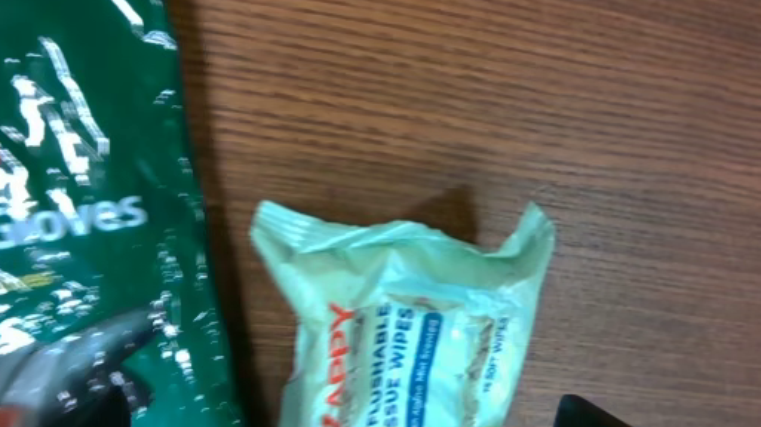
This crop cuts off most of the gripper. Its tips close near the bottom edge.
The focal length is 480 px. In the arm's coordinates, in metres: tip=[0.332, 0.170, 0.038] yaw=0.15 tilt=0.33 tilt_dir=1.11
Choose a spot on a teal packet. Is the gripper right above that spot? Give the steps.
Teal packet: at (413, 303)
Going straight down, the gripper lands at: (321, 365)
Offset right in the image ≈ 0.023 m
Offset up in the image ≈ 0.016 m
Image right, in the arm's axes = (cos(yaw), sin(yaw)) = (cos(0.15), sin(0.15)) = (0.989, 0.149)
Image up, in the arm's axes = (-sin(yaw), cos(yaw)) = (-0.149, 0.989)
Move = offset right × image right + offset up × image up = 0.023 × (0.989, 0.149) + 0.016 × (-0.149, 0.989) = (0.020, 0.019) m
Goal = tip + move = (0.332, 0.170) + (0.020, 0.019) = (0.352, 0.189) m
Distance to move = √(0.020² + 0.019²) = 0.028 m
Lined up (within 0.02 m)? 0.028 ≥ 0.02, so no
